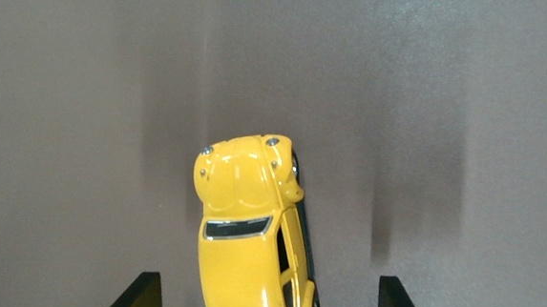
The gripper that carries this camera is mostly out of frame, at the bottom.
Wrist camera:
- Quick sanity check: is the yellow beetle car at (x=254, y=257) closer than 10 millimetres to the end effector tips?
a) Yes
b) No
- b
